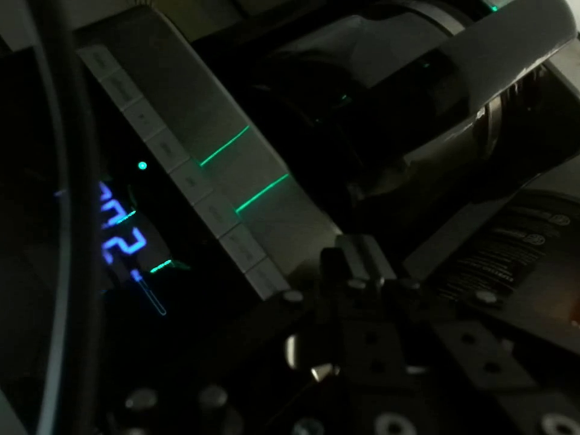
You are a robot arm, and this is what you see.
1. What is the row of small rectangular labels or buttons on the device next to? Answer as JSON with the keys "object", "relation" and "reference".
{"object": "row of small rectangular labels or buttons", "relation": "next to", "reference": "dark glossy panel"}
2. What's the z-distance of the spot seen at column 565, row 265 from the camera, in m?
0.288 m.
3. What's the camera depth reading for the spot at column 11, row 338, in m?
0.140 m.
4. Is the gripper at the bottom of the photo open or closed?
It looks closed, with its finger tips close together.
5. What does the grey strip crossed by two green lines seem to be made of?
It seems to be made of metal.
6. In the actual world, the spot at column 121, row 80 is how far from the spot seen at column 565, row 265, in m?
0.281 m.
